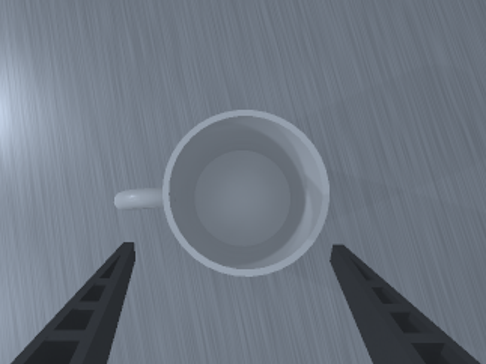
I need the actual distance from the mug at (241,192) to the spot at (226,107), not the on-screen one. A rough figure will do.
Roughly 7 centimetres in a straight line.
I need the actual distance from the spot at (7,114) to the spot at (36,39), not the on-screen one. A rough figure will do.
Roughly 7 centimetres in a straight line.
I need the actual distance from the spot at (99,223) to the spot at (53,93), not the on-screen one. A rough figure will do.
Roughly 11 centimetres in a straight line.
I need the actual distance from the spot at (77,287) to the spot at (249,48), not the on-screen one. A rough figure will do.
Roughly 22 centimetres in a straight line.
What depth does the camera see the mug at (241,192) at? A rough figure will do.
24 centimetres or so.
Tell me the distance between the camera and the spot at (36,39). A rough figure will do.
25 centimetres from the camera.
Report the depth value at the spot at (53,93). A rough figure will do.
25 centimetres, roughly.
Depth of the spot at (99,223) from the viewer? A rough figure will do.
Roughly 24 centimetres from the viewpoint.
